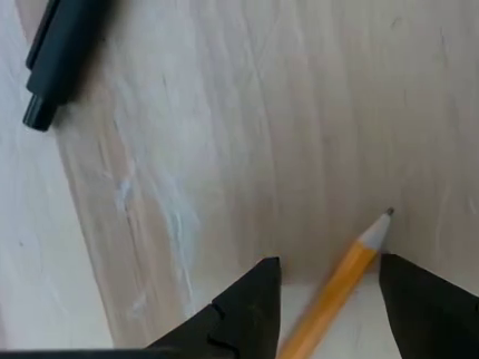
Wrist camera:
the 3d offset from hand to the orange pencil seen at (333, 287) in hand frame
Measure in centimetres.
Answer:
right 0.1 centimeters, then down 0.2 centimeters, then back 0.8 centimeters
